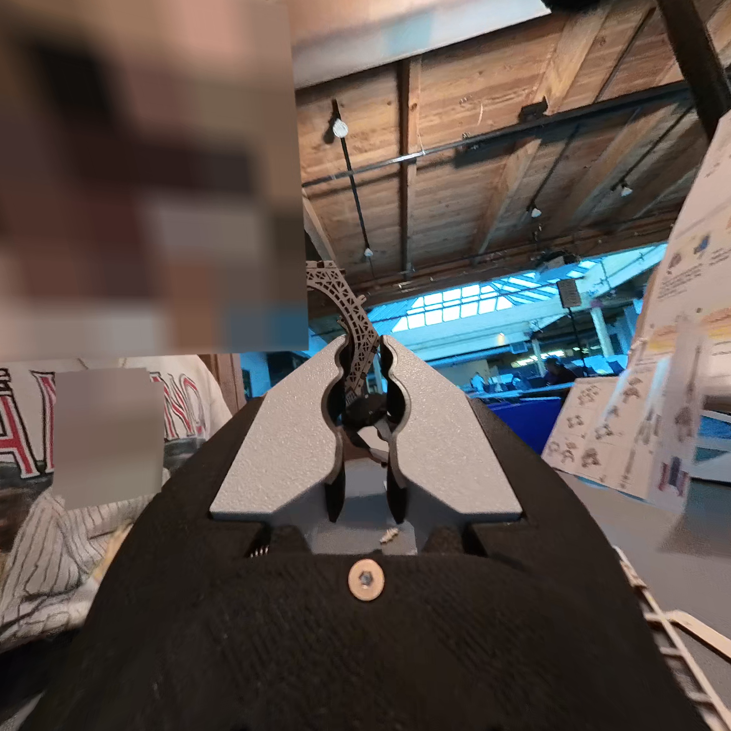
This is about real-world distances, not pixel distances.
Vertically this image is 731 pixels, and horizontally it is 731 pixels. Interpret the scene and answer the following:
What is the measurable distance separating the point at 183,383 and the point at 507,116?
12.922 feet

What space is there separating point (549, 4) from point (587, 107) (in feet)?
8.188

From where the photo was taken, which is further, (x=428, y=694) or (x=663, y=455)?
(x=663, y=455)

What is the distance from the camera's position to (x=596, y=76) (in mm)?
2806

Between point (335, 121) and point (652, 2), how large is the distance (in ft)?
8.177

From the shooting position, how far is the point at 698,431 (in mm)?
283

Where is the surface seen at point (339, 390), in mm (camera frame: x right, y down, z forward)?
(-9, 9, 105)

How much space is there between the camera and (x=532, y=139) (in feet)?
10.084

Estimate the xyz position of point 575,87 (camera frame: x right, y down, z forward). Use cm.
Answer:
(193.9, -256.1, 285.5)

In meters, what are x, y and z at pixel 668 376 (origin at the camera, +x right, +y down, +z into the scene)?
(0.257, 0.010, 0.262)

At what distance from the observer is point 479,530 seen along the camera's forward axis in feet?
0.197

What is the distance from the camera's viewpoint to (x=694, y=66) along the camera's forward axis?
64.1 cm

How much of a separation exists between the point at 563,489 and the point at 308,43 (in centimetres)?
210.4

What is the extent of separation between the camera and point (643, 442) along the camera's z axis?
0.350 meters

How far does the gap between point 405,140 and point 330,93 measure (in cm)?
76.1

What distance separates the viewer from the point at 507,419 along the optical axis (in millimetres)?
608

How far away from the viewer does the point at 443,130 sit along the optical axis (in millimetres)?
3051

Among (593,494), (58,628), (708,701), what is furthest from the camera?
(593,494)

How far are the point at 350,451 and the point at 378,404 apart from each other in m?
0.559

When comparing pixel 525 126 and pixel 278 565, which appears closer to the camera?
pixel 278 565

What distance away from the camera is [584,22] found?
7.153ft

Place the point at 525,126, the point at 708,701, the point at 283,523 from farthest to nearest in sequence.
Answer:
the point at 525,126 > the point at 708,701 > the point at 283,523

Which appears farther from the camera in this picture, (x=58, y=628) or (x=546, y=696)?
(x=58, y=628)
